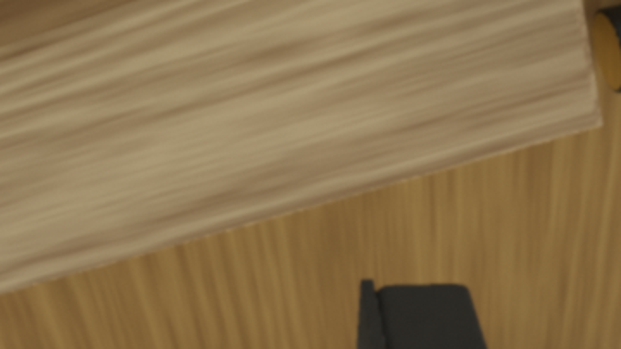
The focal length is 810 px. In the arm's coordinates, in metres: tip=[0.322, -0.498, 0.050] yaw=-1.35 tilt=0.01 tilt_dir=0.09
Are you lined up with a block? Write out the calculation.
Block: at (238, 63)
Spot straight below the gripper: (188, 155)
Offset right in the picture ≈ 0.008 m
Offset up in the picture ≈ 0.016 m
Picture right, in the arm's axes = (cos(yaw), sin(yaw)) = (cos(-1.35), sin(-1.35)) = (0.219, -0.976)
Picture up, in the arm's axes = (-sin(yaw), cos(yaw)) = (0.976, 0.219)
Move = offset right · picture right + offset up · picture up = 0.008 · (0.219, -0.976) + 0.016 · (0.976, 0.219) = (0.017, -0.004) m
New position = tip + move = (0.322, -0.498) + (0.017, -0.004) = (0.339, -0.502) m
Distance to move = √(0.017² + (-0.004)²) = 0.017 m
Lined up (within 0.02 m)? 0.017 < 0.02, so yes
